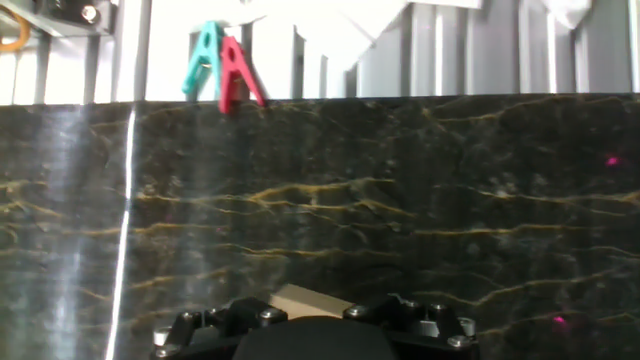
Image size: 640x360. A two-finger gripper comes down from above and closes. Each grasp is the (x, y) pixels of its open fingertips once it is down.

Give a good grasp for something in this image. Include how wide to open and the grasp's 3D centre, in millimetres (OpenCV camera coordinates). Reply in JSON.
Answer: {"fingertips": [[181, 112], [261, 51]], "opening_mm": 75, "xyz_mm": [-75, -69, 333]}

